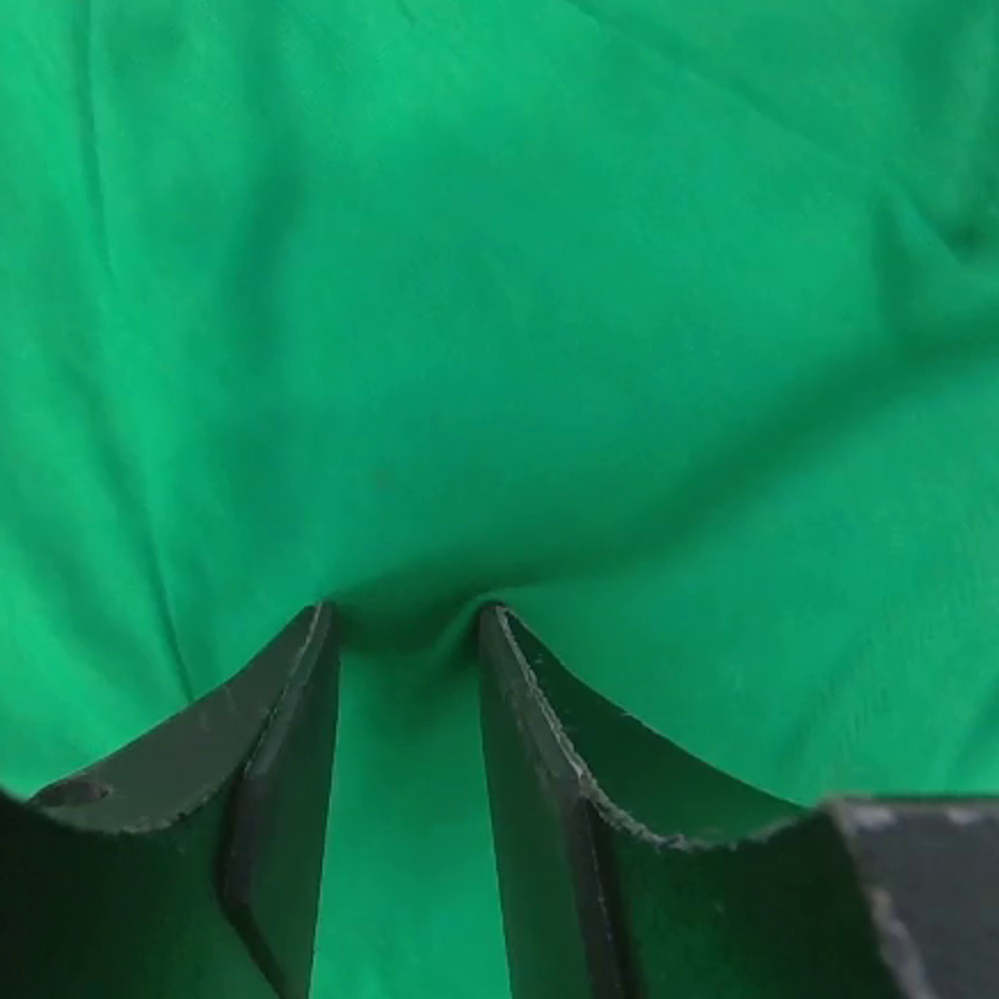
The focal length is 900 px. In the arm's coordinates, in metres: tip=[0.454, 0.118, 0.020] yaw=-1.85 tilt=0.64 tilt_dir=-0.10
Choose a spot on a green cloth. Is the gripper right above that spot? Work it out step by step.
Green cloth: pixel (396, 277)
Spot straight below the gripper: (406, 624)
Error right in the image: about -0.002 m
Error up in the image: about 0.057 m
Image right, in the arm's axes = (cos(yaw), sin(yaw)) = (cos(-1.85), sin(-1.85)) = (-0.276, -0.961)
Image up, in the arm's axes = (-sin(yaw), cos(yaw)) = (0.961, -0.276)
Move = error right * image right + error up * image up = -0.002 * (-0.276, -0.961) + 0.057 * (0.961, -0.276) = (0.055, -0.014) m
New position = tip + move = (0.454, 0.118) + (0.055, -0.014) = (0.509, 0.104) m
Distance to move = sqrt(0.055^2 + (-0.014)^2) = 0.057 m
Lined up (within 0.02 m)? 0.057 >= 0.02, so no
